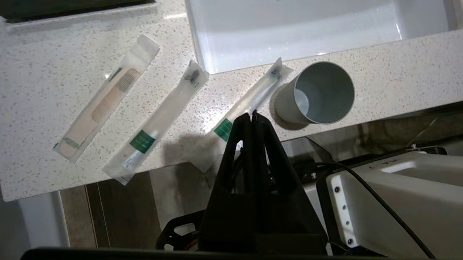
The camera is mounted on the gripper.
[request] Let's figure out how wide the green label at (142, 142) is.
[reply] About 1.0 in.
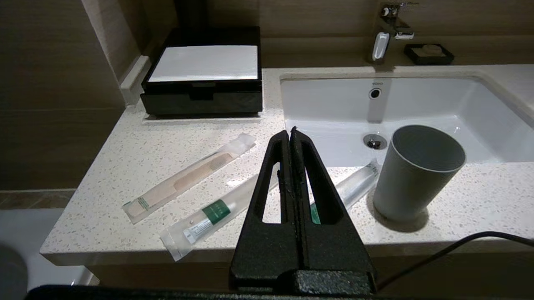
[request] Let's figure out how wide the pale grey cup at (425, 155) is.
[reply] About 2.7 in.
